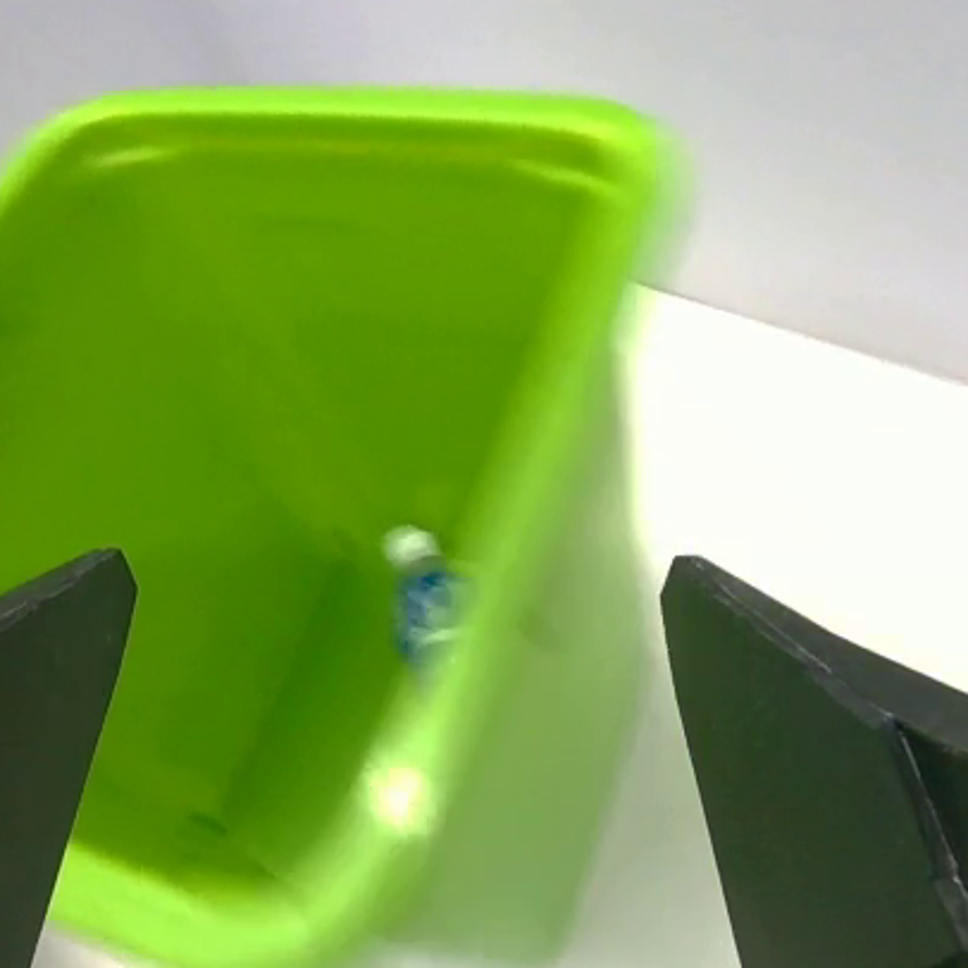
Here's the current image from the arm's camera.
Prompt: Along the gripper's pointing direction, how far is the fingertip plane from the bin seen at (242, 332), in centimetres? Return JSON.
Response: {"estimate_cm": 32.5}

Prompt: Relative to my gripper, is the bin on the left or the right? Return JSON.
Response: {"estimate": "left"}

